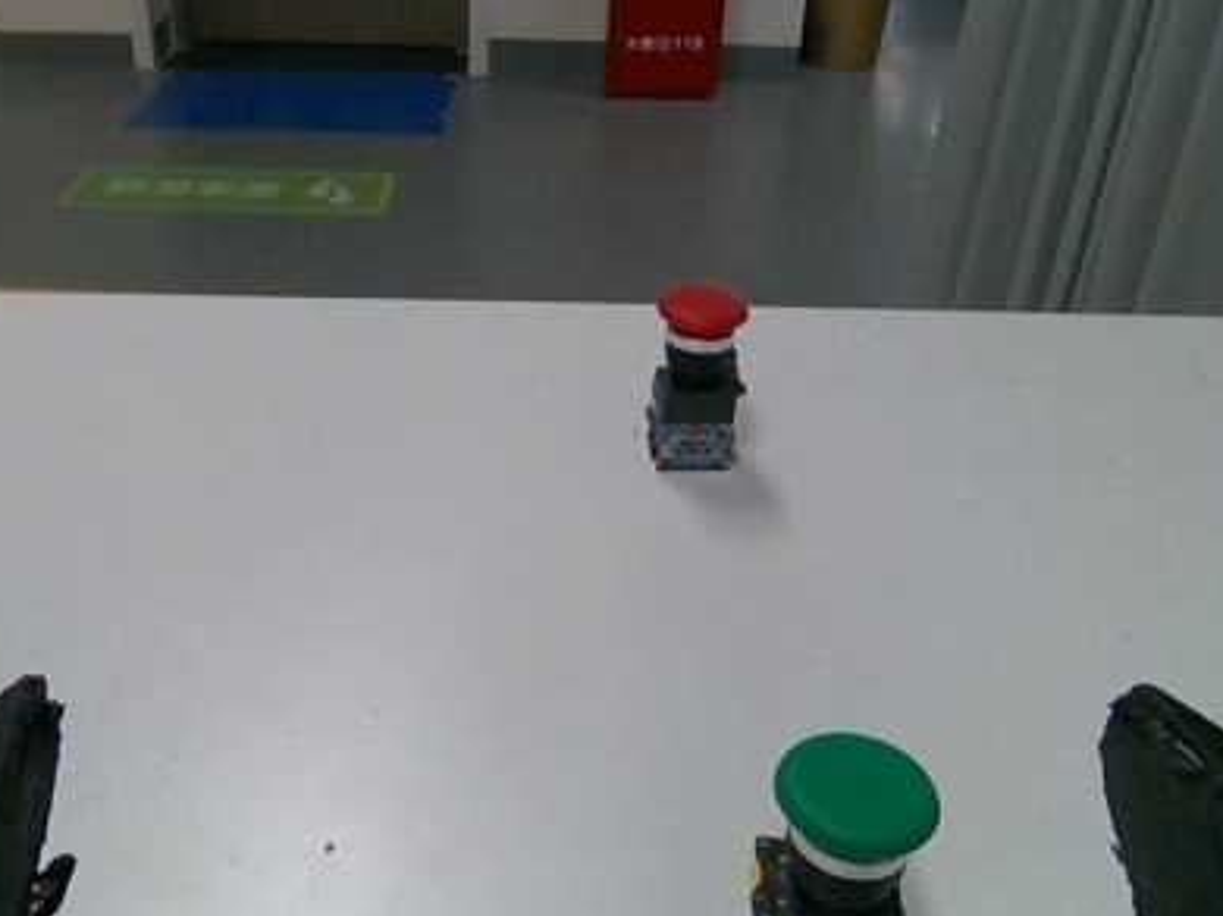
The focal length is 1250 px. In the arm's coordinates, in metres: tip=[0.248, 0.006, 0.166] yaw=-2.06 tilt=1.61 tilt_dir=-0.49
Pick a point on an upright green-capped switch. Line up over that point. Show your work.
Upright green-capped switch: at (838, 876)
Going straight down, the gripper lands: below the picture
Gap right in the picture ≈ 0.073 m
Gap up in the picture ≈ 0.126 m
Picture right, in the arm's axes = (cos(yaw), sin(yaw)) = (cos(-2.06), sin(-2.06)) = (-0.470, -0.883)
Picture up, in the arm's axes = (-sin(yaw), cos(yaw)) = (0.883, -0.470)
Move = gap right * picture right + gap up * picture up = 0.073 * (-0.470, -0.883) + 0.126 * (0.883, -0.470) = (0.077, -0.124) m
Goal = tip + move = (0.248, 0.006) + (0.077, -0.124) = (0.325, -0.118) m
Length of the move = sqrt(0.077^2 + (-0.124)^2) = 0.146 m
Lined up already (within 0.02 m)? 0.146 >= 0.02, so no
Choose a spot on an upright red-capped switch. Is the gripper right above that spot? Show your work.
Upright red-capped switch: at (697, 378)
Going straight down, the gripper lands: below the picture
Gap right in the picture ≈ 0.085 m
Gap up in the picture ≈ 0.400 m
Picture right, in the arm's axes = (cos(yaw), sin(yaw)) = (cos(-2.06), sin(-2.06)) = (-0.470, -0.883)
Picture up, in the arm's axes = (-sin(yaw), cos(yaw)) = (0.883, -0.470)
Move = gap right * picture right + gap up * picture up = 0.085 * (-0.470, -0.883) + 0.400 * (0.883, -0.470) = (0.313, -0.263) m
Goal = tip + move = (0.248, 0.006) + (0.313, -0.263) = (0.561, -0.257) m
Length of the move = sqrt(0.313^2 + (-0.263)^2) = 0.409 m
Lined up (within 0.02 m)? 0.409 >= 0.02, so no
